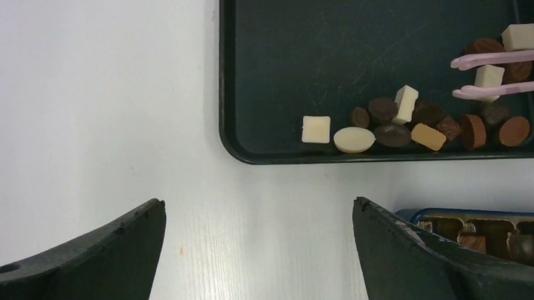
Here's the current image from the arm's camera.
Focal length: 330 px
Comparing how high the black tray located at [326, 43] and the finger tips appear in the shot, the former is higher.
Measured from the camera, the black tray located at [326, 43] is 14.2 inches away.
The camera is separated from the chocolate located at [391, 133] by 12.6 inches.
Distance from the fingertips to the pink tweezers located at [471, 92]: 12.0 inches.
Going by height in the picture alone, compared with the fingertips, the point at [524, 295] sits lower.
